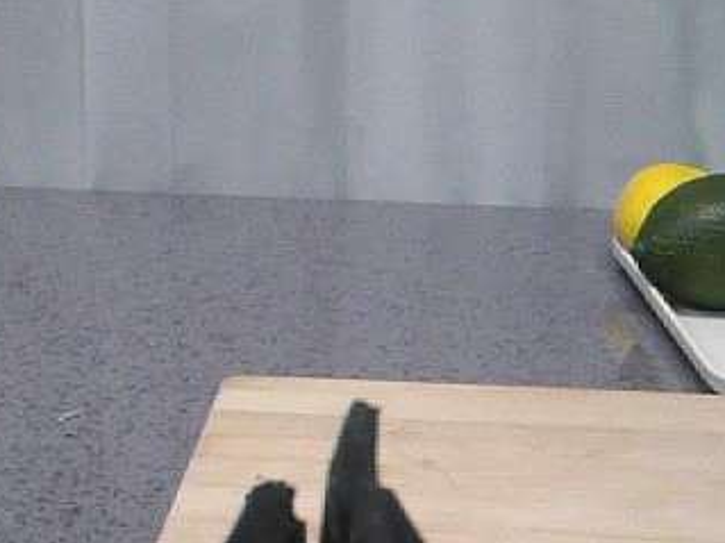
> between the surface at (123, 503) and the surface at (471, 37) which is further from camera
Out of the surface at (123, 503) and the surface at (471, 37), the one further from the camera is the surface at (471, 37).
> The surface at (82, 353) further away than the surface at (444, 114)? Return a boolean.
False
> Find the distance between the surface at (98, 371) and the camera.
The range from the camera to the surface at (98, 371) is 46.2 cm.
